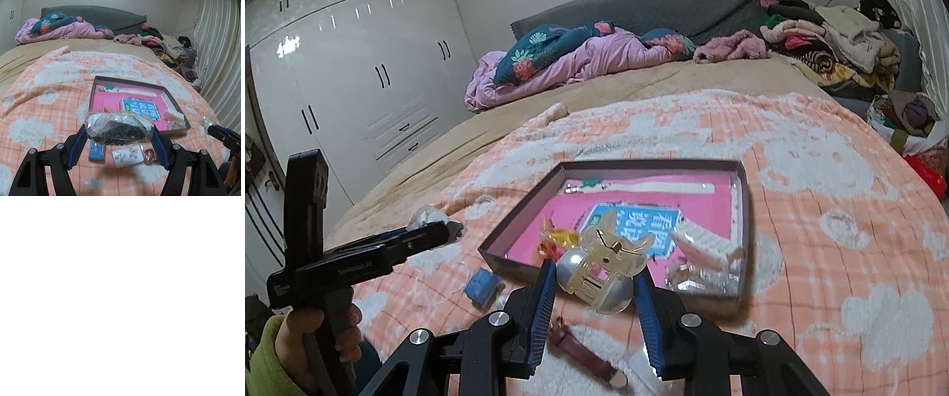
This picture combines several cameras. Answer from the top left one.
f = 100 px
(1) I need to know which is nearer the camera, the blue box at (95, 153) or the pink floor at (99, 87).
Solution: Closer: the blue box
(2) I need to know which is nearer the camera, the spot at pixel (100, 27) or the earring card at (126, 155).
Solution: Closer: the earring card at (126, 155)
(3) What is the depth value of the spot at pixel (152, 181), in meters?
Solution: That's 0.169 meters.
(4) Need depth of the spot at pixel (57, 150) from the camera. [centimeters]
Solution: Close to 6.3 centimeters.
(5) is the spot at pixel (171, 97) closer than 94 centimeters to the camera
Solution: Yes.
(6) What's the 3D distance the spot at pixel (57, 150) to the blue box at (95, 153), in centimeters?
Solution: Roughly 13.1 centimeters.
